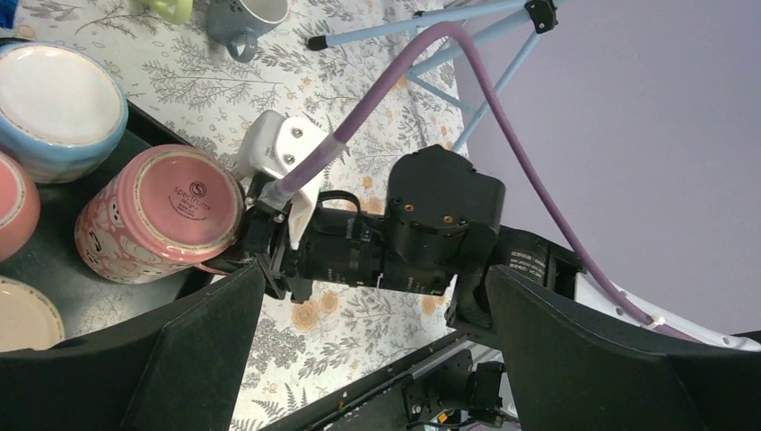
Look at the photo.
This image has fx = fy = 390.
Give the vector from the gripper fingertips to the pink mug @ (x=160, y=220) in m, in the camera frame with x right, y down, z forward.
-0.142, -0.018, 0.099
